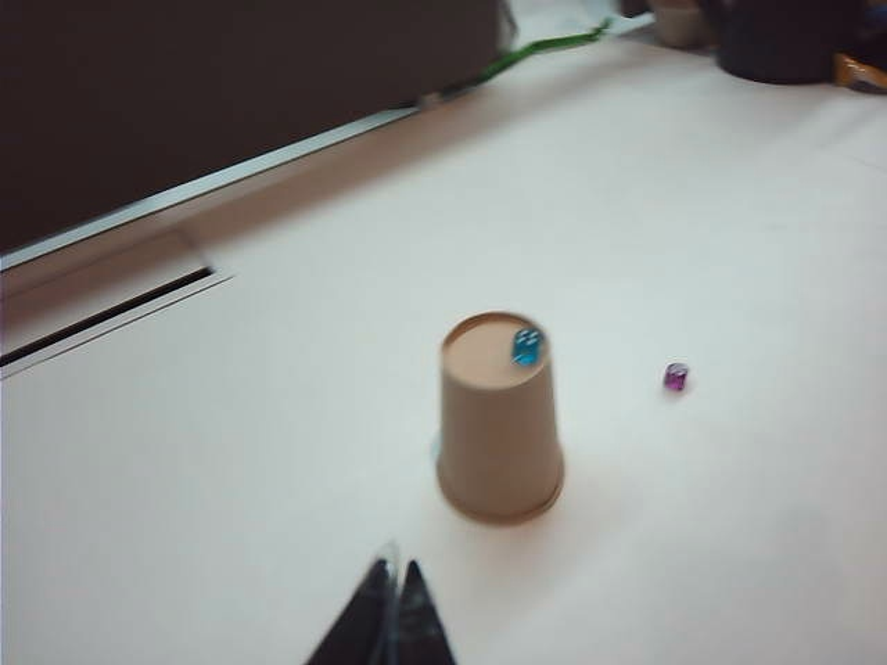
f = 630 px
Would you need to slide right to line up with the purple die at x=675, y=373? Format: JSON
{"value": true}
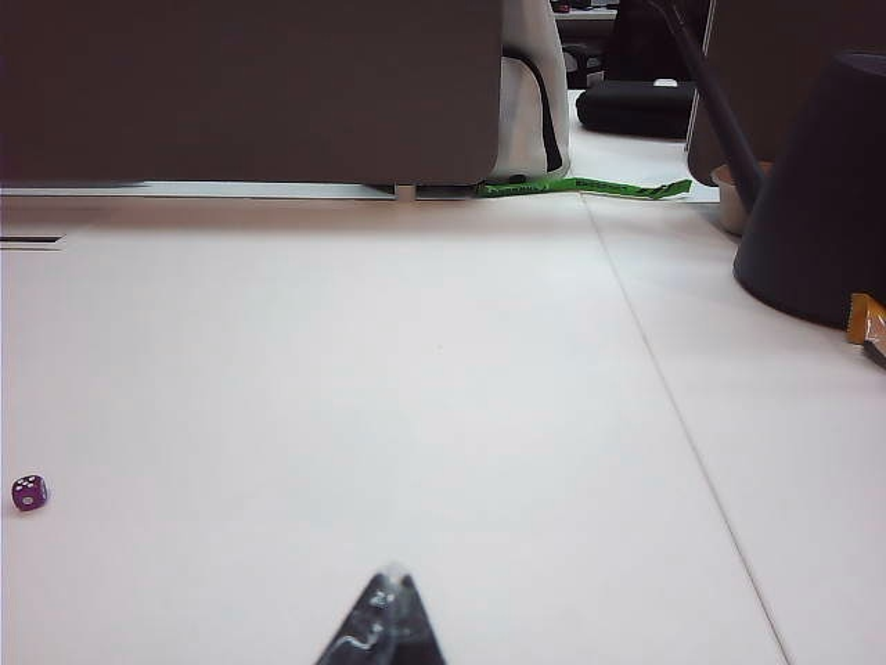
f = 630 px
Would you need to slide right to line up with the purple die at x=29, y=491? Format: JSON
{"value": false}
